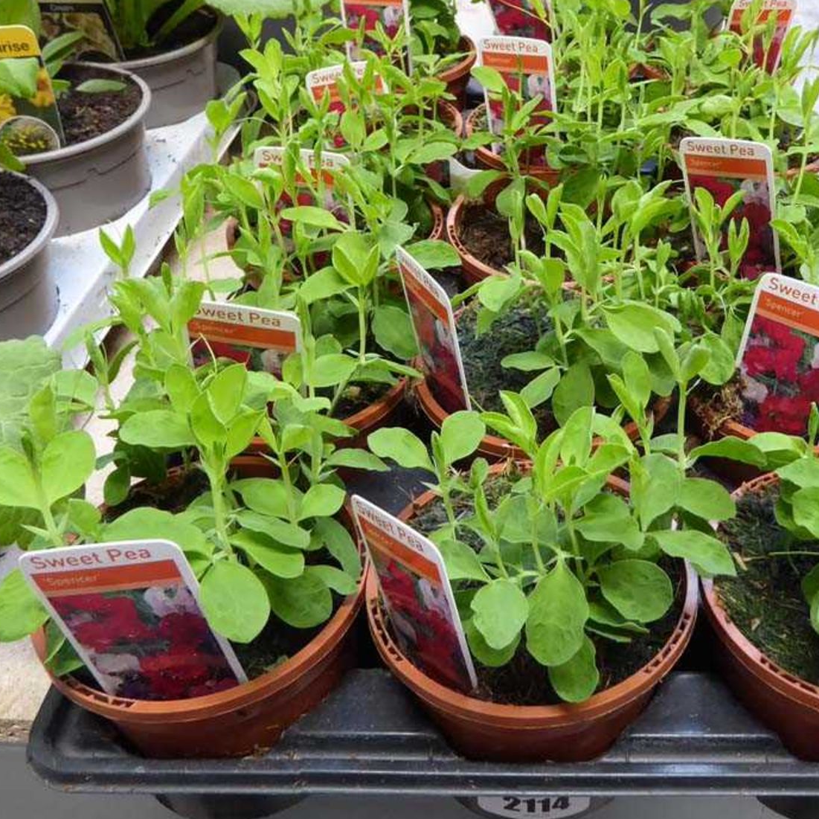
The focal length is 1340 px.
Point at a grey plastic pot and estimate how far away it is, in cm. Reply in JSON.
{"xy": [94, 163], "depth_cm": 69.7}
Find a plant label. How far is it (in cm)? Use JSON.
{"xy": [133, 617], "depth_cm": 42.8}
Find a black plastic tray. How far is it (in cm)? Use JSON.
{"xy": [641, 762], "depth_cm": 45.6}
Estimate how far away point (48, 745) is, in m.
0.456
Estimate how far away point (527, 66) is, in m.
0.668
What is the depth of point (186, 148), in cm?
80.3
